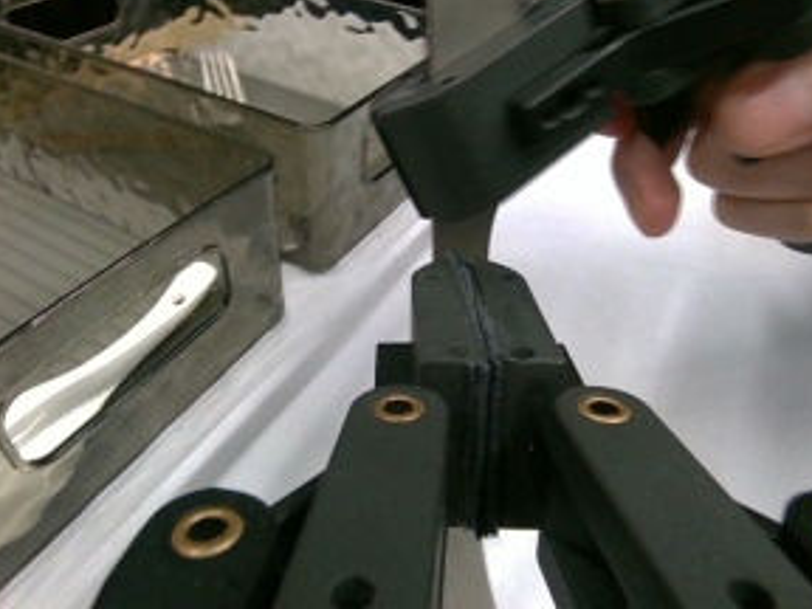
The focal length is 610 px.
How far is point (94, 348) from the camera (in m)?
0.174
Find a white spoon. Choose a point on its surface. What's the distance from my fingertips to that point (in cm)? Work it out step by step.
Where the fingertips would meet: pixel (461, 311), depth ≈ 11.4 cm
White spoon: pixel (54, 407), depth ≈ 16.9 cm
Ahead = object depth - fingertip depth = 16.9 - 11.4 = 5.5 cm
Right of the fingertips ≈ -10.8 cm
Down from the fingertips ≈ 3.1 cm
Total distance = √(ahead² + right² + down²) = √(5.5² + (-10.8)² + 3.1²) = 12.5 cm
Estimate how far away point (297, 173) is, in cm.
25.4
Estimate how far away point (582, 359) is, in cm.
25.9
